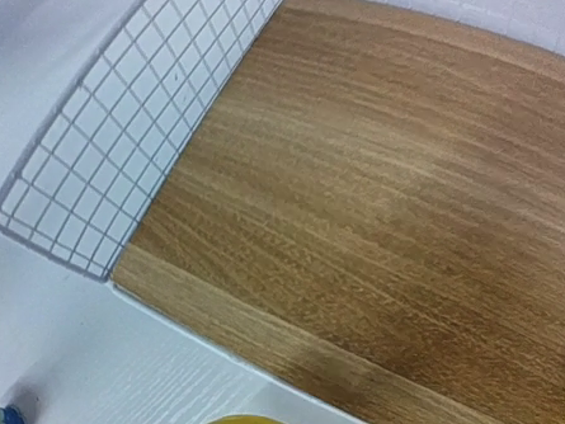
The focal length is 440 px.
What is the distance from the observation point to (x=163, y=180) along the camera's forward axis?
0.201 m

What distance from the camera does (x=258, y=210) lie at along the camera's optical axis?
0.590ft

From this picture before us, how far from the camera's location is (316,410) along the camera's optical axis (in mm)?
154

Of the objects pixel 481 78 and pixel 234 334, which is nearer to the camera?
pixel 234 334

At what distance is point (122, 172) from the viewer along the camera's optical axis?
17.5 cm

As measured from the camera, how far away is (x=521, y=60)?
18.4 cm

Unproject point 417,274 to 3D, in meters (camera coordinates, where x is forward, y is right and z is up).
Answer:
(0.155, 0.050, -0.022)

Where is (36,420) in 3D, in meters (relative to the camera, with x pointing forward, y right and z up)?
(0.174, -0.121, -0.103)

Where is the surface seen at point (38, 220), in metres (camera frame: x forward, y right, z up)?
(0.140, -0.087, -0.002)

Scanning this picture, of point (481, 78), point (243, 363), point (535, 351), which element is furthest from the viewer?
point (481, 78)

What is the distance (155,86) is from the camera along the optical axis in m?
0.172

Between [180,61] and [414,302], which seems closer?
[414,302]

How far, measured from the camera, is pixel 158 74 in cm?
16.9

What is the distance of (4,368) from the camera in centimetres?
19.0

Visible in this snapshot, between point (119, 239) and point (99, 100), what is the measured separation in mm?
67

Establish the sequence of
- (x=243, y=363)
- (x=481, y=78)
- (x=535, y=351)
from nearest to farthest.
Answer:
(x=535, y=351)
(x=243, y=363)
(x=481, y=78)

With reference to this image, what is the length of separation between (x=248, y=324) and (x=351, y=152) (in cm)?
8.2

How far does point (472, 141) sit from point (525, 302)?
0.069m

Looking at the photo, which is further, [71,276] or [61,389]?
[71,276]

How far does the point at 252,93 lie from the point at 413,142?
0.080m

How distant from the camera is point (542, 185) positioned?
157 millimetres

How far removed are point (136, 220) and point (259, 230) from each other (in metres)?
0.060

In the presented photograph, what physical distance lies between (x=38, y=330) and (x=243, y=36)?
18.6cm
